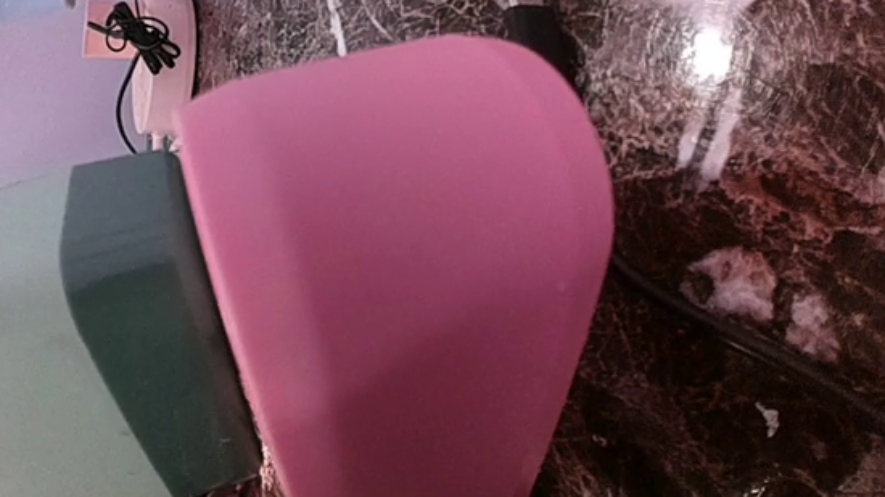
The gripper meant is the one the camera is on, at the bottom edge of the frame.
So if I just push forward from here, do I pass within 50 millimetres of the bright glare near (713, 50)? Answer in JSON. -> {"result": false}
Given the gripper's current pointing direction, how far ahead of the fingertips is the bright glare near (713, 50), in millimetres? Roughly is fine. Answer in JSON. -> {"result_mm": 15}
How do I reposition the tool tip sideways and up or down so it's aimed at the pink socket near (406, 299), in millimetres? Roughly is fine. Answer in JSON. Count right and up as positive. -> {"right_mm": 2, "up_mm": 62}
Looking at this photo, what's the depth of the pink socket near (406, 299), in millimetres? Roughly is fine. Answer in JSON. -> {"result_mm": 43}
